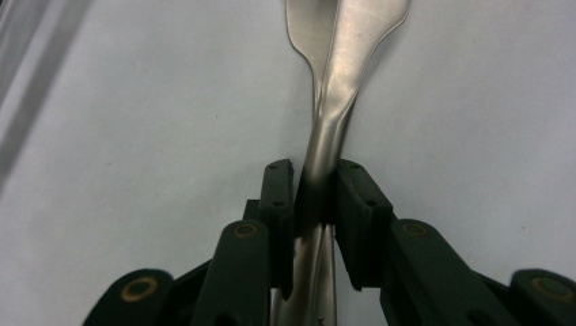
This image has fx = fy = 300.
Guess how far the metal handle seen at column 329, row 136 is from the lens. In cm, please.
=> 9.4
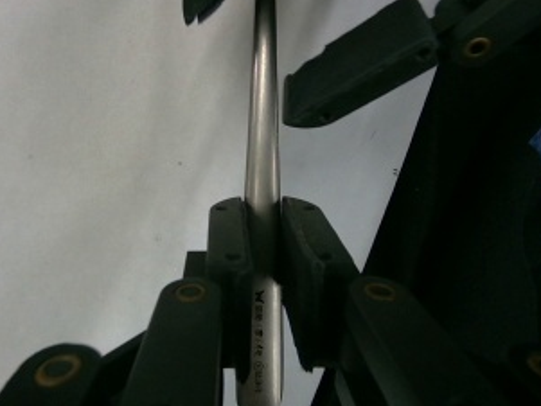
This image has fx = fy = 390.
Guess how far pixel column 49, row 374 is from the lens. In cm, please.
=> 5.0
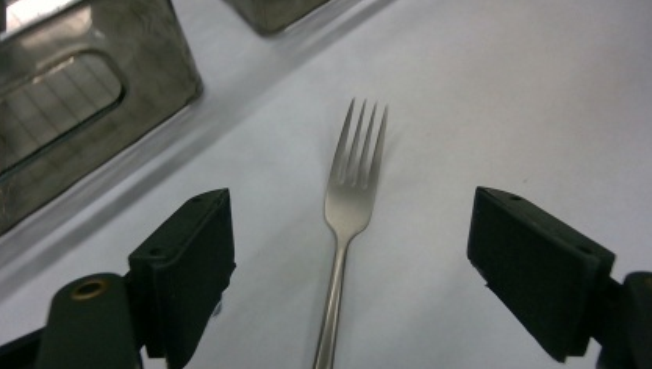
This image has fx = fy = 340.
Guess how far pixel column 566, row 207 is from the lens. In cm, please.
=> 17.5
